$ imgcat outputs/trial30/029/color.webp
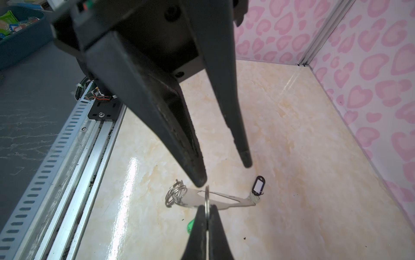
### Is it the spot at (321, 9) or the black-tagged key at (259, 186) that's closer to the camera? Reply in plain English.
Looks like the black-tagged key at (259, 186).

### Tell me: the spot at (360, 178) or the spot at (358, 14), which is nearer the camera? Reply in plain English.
The spot at (360, 178).

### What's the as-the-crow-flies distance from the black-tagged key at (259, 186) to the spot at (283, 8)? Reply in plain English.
Around 62.1 cm.

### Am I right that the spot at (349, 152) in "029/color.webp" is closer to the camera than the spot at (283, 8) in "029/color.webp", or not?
yes

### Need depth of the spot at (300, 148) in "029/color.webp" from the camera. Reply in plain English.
41.6 cm or so.

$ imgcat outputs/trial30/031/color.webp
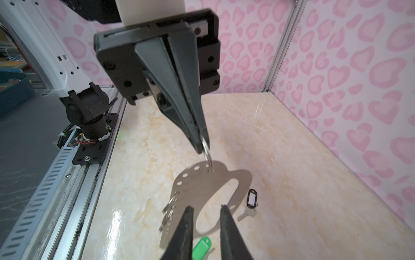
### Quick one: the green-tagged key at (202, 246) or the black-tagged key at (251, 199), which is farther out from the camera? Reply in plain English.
The black-tagged key.

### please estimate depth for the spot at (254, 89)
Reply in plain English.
Roughly 85.0 cm from the viewpoint.

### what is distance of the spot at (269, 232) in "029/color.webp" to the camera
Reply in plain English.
It's roughly 29.9 cm from the lens.

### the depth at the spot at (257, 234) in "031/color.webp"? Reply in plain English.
Maybe 30.7 cm.

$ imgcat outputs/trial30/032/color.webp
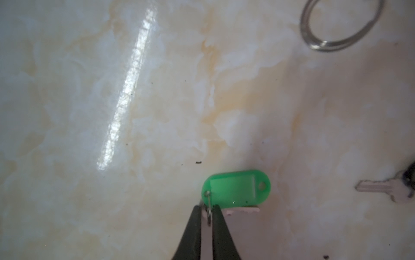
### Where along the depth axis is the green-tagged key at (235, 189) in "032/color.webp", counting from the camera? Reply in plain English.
About 9.9 cm from the camera.

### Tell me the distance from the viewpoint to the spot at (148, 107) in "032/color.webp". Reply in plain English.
9.2 cm or so.

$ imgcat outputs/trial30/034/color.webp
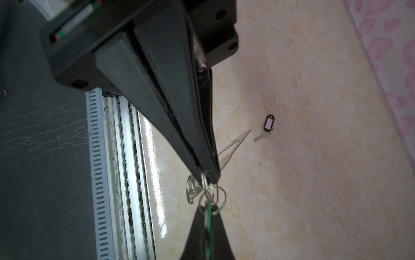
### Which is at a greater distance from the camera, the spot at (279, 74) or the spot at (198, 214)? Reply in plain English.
That would be the spot at (279, 74).

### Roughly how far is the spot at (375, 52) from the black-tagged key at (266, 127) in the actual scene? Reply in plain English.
My estimate is 42.5 cm.

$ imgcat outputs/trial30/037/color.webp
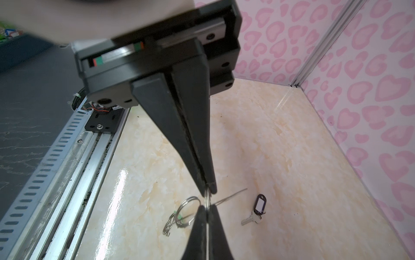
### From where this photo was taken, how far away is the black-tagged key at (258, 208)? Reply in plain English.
Roughly 33.5 cm.

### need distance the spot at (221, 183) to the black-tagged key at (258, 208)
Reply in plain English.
The distance is about 9.8 cm.

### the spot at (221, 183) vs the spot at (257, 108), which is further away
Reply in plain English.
My answer is the spot at (257, 108).

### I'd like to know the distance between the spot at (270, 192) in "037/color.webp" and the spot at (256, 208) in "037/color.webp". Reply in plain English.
Just about 6.1 cm.

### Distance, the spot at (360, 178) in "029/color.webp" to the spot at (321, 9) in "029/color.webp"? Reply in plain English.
Somewhere around 57.8 cm.

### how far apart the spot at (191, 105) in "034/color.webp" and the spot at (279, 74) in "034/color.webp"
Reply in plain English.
Estimated: 45.0 cm.

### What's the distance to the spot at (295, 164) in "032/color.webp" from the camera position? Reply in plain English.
The camera is 10.6 cm from the spot at (295, 164) in "032/color.webp".

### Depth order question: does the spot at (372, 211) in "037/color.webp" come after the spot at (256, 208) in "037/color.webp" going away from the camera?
yes

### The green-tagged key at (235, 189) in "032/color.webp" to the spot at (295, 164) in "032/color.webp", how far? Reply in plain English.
Close to 4.7 cm.

